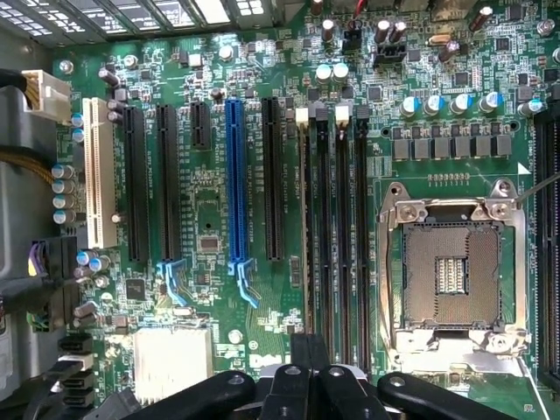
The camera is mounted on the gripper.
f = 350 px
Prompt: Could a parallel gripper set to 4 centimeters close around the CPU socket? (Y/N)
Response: N.

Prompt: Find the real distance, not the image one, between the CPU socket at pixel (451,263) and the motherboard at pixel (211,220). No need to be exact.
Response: 14 centimeters.

